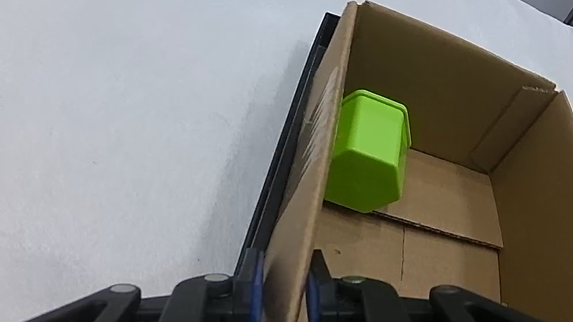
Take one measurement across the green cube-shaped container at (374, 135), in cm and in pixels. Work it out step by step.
Actual size ≈ 6.5 cm
Edges: (360, 211), (380, 95)
Size in pixels = √((380 - 360)² + (211 - 95)²) = 118 px
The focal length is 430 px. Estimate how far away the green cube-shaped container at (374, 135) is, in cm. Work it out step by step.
Distance from the camera = focal length × actual size / size in pixels = 430 × 6.5 / 118 = 23.7 cm
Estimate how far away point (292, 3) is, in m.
0.387
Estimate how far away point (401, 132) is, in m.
0.225
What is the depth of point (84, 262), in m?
0.198
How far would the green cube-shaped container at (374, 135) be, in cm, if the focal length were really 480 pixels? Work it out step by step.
Distance from the camera = focal length × actual size / size in pixels = 480 × 6.5 / 118 = 26.4 cm
